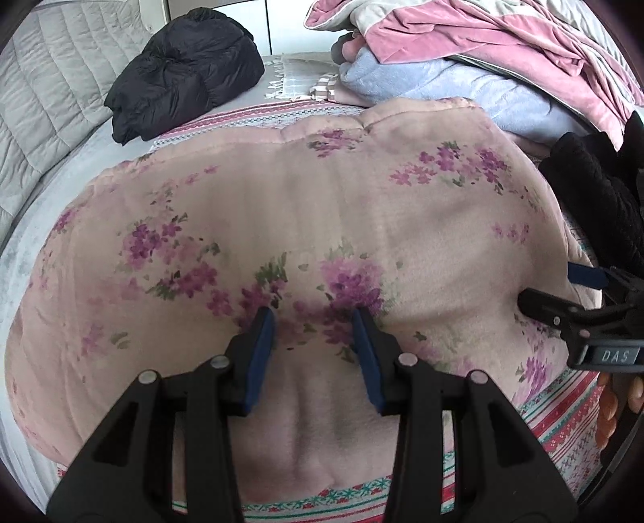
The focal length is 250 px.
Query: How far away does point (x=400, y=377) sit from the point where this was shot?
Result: 7.1 cm.
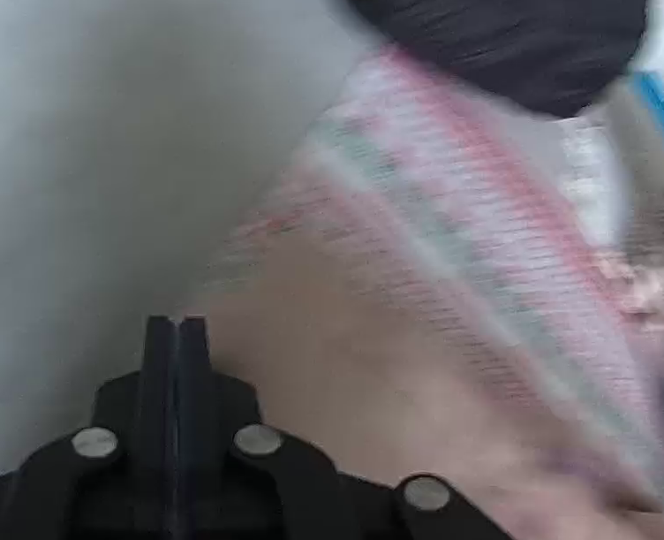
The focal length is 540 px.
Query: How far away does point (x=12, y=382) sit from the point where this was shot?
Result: 13.8 cm.
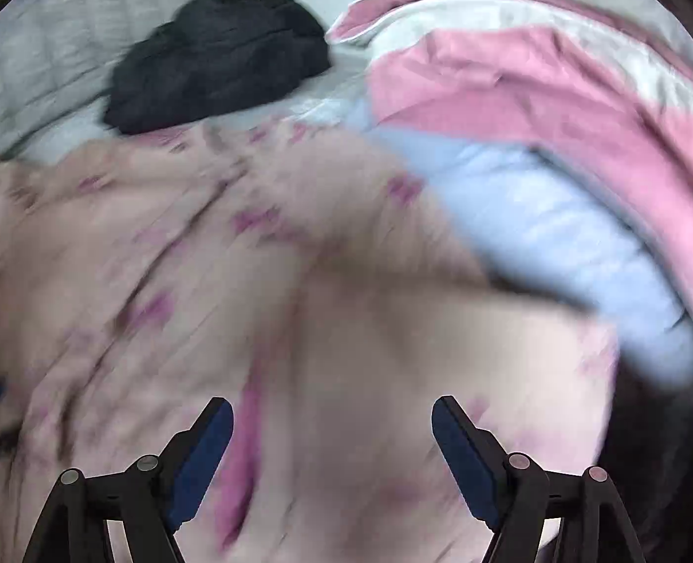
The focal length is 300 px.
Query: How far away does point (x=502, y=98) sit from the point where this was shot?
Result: 17.5 cm.
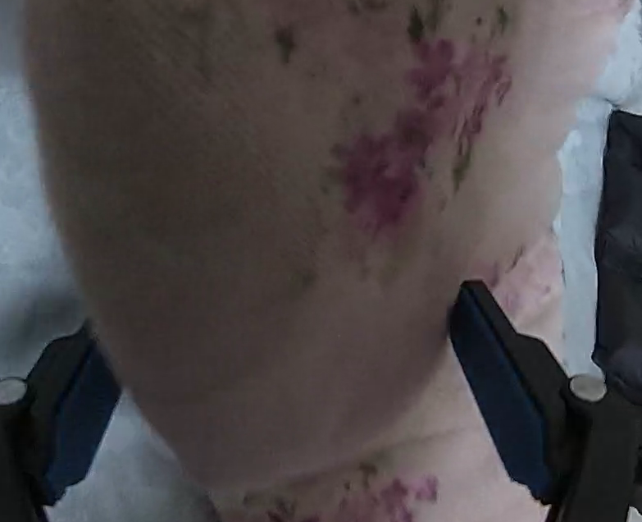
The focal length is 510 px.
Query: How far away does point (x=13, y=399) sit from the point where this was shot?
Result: 6.9 cm.
